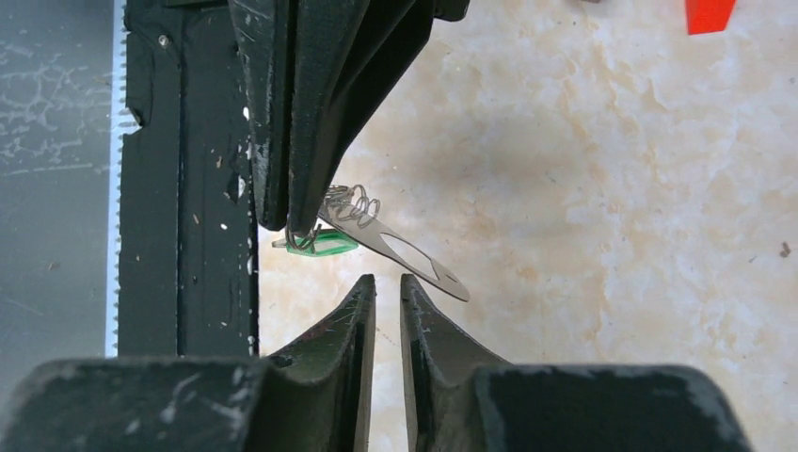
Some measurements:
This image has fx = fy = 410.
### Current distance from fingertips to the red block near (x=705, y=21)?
31.5 centimeters.

